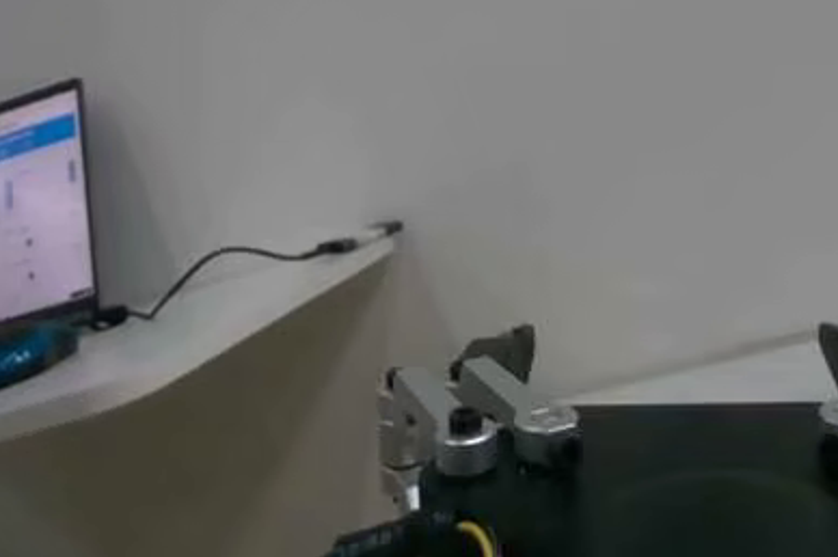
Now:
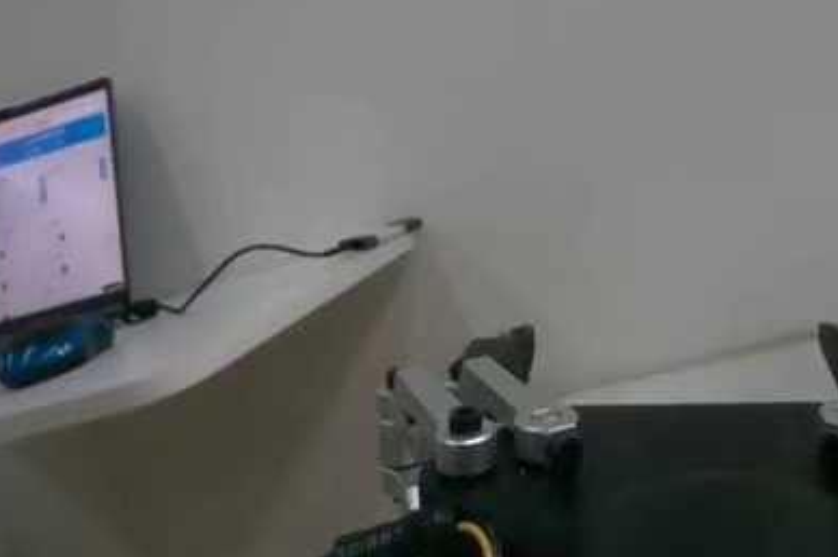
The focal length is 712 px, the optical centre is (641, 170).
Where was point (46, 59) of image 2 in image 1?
[14, 59]
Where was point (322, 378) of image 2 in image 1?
[301, 386]
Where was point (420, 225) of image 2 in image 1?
[400, 228]
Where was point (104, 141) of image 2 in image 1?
[74, 143]
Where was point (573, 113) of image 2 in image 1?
[557, 111]
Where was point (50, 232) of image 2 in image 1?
[17, 237]
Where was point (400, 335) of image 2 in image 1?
[381, 341]
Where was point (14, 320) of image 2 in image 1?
out of view
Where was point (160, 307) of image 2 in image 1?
[130, 314]
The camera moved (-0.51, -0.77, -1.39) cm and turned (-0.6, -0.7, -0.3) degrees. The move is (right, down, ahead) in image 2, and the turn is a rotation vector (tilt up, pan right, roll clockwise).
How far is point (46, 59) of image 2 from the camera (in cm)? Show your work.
In image 1: (14, 59)
Lens distortion: too large to triangulate
Depth by eye ≈ 76.2 cm
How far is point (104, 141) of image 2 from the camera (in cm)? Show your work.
In image 1: (74, 143)
Lens distortion: too large to triangulate
Depth by eye ≈ 73.0 cm
